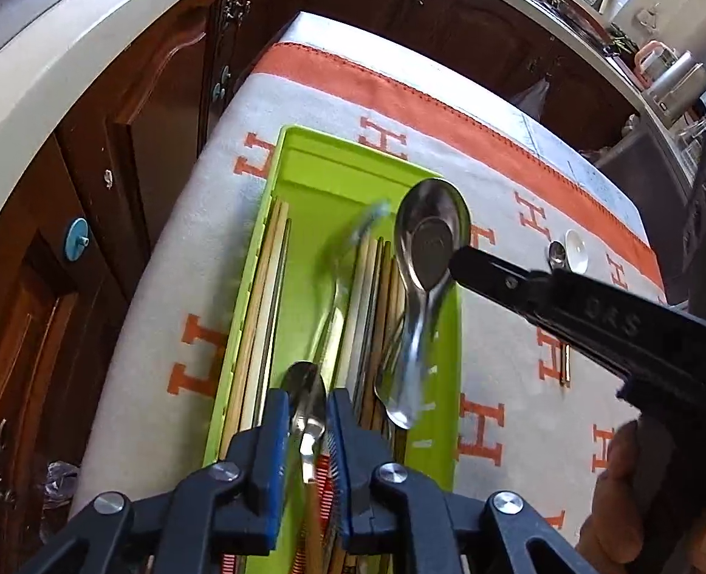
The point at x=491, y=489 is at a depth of 21.8 cm.
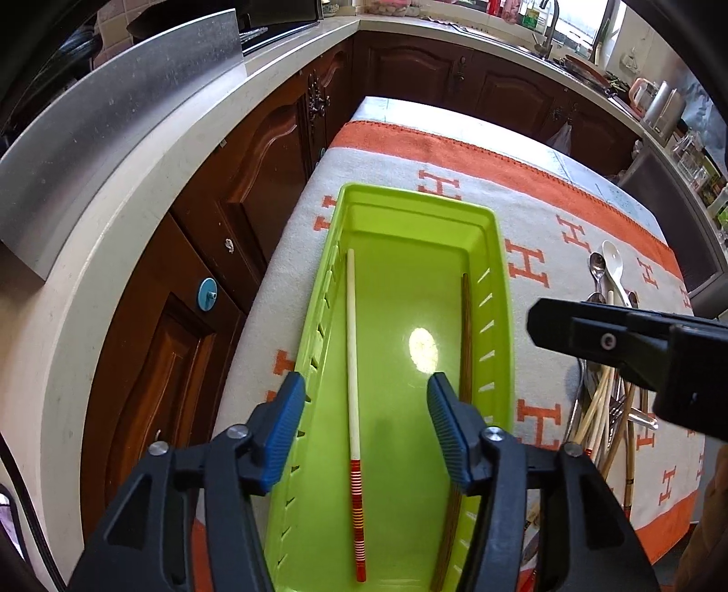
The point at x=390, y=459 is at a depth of 15.7 cm.
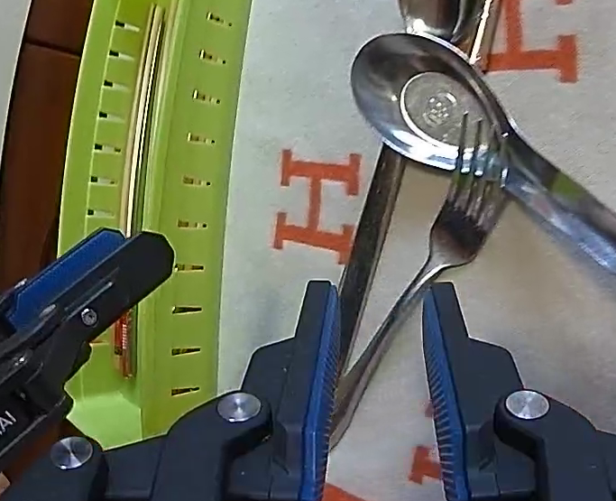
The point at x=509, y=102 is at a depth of 17.6 cm.
